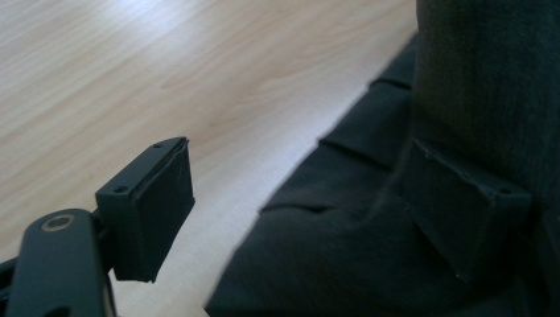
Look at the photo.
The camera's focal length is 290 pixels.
Operator: So which is further, the point at column 412, row 287 or the point at column 382, row 75?
Robot: point at column 382, row 75
Operator: The point at column 320, row 77 — depth (centimetres)? A rough figure will do. Digits only.
Robot: 23
Operator: Please compute the straight-line distance between the point at column 320, row 77 and the point at column 152, row 75. In centimetres, please. A rough figure will do. Digits only.
Robot: 14
Operator: Depth order question: does the point at column 315, row 132 come after the point at column 147, row 255 going away from the camera?
Robot: Yes.
Operator: Looking at this photo, what's the depth of the point at column 402, row 60 (centimetres)? A rough figure will do. Digits only.
Robot: 23
Operator: i need the depth for the point at column 152, row 75
In centimetres, please. A rough figure will do. Digits only.
Robot: 24
